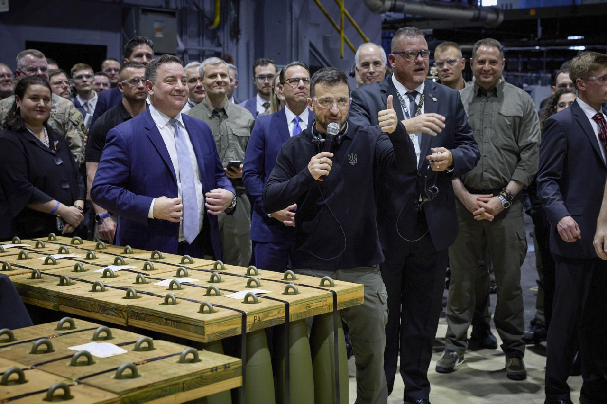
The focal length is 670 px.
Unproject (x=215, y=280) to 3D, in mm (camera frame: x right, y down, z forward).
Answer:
(-338, 302, 2568)

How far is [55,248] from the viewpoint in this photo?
3.43 m

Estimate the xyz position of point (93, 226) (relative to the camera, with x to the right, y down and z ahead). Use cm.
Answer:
(-166, 19, 529)

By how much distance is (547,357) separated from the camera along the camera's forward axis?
11.2 feet

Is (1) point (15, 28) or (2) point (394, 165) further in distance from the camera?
(1) point (15, 28)

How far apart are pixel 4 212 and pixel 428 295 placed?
2.60 meters

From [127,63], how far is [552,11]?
1230 cm

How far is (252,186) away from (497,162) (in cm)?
157

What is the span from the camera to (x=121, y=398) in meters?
1.59

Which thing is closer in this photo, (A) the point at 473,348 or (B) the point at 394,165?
(B) the point at 394,165

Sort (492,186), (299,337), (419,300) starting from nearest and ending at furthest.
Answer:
(299,337) → (419,300) → (492,186)

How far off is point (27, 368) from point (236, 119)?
3.33 m

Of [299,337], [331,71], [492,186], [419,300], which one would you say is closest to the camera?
[299,337]

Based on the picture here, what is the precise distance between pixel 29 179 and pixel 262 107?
2.56 m

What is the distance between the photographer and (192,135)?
3516mm

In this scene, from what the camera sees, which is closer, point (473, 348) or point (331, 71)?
point (331, 71)

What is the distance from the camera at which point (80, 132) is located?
556 centimetres

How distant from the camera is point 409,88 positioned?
138 inches

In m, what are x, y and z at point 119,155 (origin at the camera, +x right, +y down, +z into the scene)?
(-0.92, -0.23, 3.35)

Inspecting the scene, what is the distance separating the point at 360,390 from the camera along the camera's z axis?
294 centimetres

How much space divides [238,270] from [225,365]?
38.3 inches

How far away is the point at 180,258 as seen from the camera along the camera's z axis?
10.1ft

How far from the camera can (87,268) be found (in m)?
2.88
